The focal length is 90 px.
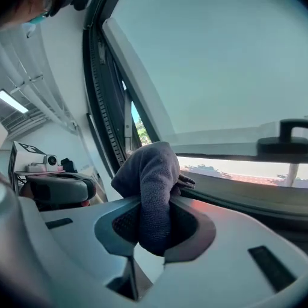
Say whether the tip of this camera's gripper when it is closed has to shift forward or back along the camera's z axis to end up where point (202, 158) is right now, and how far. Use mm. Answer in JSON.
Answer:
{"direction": "forward", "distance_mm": 130}

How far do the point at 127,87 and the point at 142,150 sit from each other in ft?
1.076

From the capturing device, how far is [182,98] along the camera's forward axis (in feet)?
0.743

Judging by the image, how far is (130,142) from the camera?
1.123 feet

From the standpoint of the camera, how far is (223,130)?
190mm

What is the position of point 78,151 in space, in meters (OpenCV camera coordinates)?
(-2.938, -0.065, 3.026)

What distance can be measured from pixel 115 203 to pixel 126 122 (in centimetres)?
30.6

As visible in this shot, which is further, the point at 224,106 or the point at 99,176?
the point at 99,176

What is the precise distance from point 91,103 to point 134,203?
359mm

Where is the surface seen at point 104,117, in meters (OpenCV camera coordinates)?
(-0.170, -0.122, 0.277)

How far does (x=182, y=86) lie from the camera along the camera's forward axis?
0.674ft

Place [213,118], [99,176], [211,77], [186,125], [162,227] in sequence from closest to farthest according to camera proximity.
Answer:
[162,227]
[211,77]
[213,118]
[186,125]
[99,176]

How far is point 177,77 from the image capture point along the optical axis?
0.198 metres

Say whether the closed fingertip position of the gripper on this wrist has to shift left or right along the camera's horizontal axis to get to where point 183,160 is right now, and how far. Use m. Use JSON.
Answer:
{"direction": "right", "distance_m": 0.097}

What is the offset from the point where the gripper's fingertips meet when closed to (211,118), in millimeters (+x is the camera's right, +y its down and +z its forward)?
(148, -142, 90)

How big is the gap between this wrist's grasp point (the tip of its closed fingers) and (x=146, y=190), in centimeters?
2.9

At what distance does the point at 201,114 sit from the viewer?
0.697 feet

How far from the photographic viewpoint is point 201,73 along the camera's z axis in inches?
6.02

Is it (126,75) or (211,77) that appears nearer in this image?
(211,77)

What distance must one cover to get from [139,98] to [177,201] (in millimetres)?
368

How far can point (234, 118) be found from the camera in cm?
15.5

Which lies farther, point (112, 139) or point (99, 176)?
point (99, 176)

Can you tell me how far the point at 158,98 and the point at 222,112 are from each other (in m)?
0.209

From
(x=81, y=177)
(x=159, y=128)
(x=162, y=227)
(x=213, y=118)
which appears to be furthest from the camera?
(x=159, y=128)

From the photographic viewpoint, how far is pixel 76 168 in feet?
9.888

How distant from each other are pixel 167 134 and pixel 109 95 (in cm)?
25.7

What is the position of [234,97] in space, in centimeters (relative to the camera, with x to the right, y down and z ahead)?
(17.1, -12.1, 13.2)
